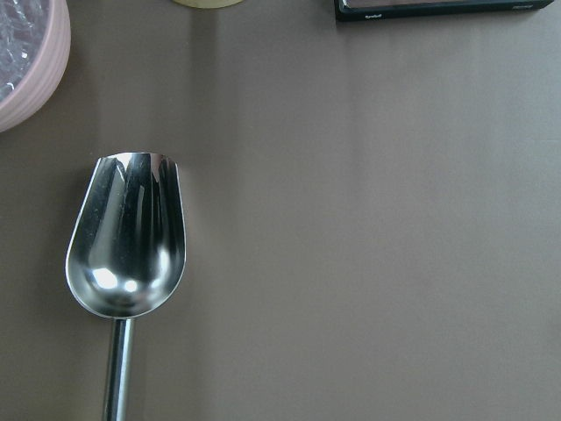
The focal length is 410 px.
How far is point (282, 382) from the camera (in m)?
0.38
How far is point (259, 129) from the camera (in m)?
0.39
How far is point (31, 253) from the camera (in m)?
0.37
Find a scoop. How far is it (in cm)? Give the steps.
Pixel: (128, 238)
Endpoints: (65, 267), (167, 298)
Span in the image = √((167 − 65)² + (298 − 267)²) = 107 px
Real span ≈ 8.9 cm
Depth = focal length × real span ÷ span in the image = 410 × 8.9 ÷ 107 = 34.1 cm
